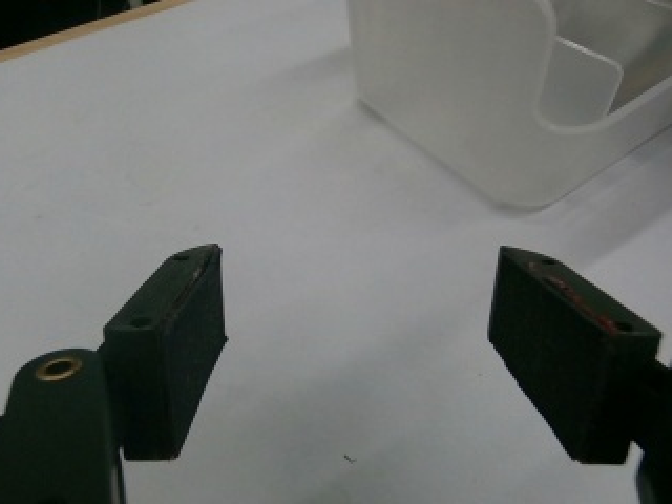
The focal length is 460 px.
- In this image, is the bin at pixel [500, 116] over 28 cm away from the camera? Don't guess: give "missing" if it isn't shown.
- No
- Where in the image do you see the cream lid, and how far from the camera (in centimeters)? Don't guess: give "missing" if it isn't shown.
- missing
